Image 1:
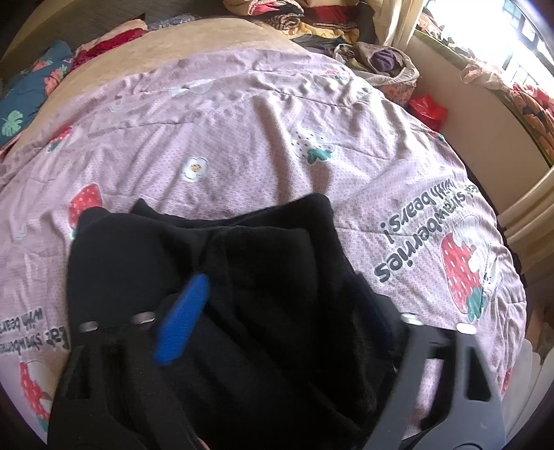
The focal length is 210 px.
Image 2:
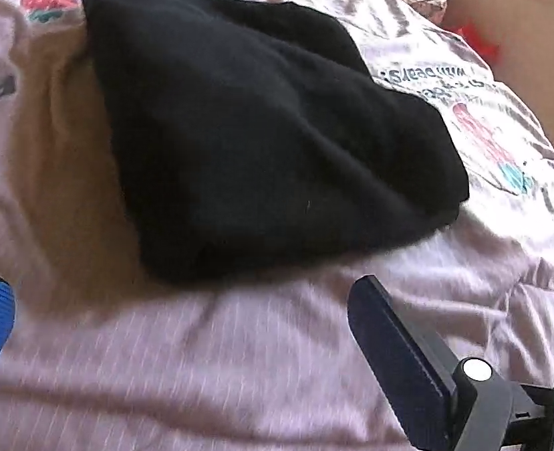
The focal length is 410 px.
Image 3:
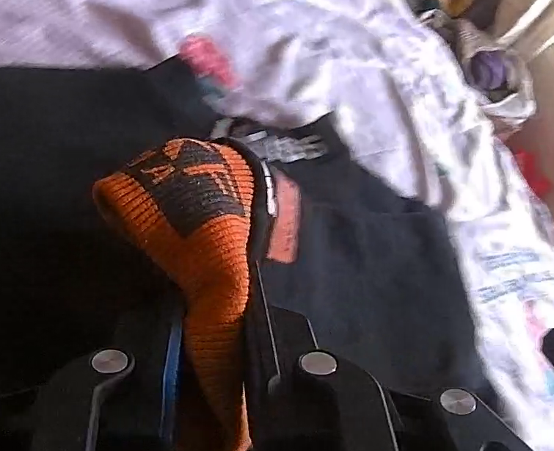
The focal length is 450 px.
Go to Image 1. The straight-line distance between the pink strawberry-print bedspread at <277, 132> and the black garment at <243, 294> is 191 millimeters.
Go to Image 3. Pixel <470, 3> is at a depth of 1633 millimeters.
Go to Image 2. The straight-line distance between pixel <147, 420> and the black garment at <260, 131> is 129 millimeters.
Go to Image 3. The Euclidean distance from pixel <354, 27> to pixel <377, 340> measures 418 millimeters.
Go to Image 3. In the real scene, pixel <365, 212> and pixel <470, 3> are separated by 1767 millimeters, point to point.
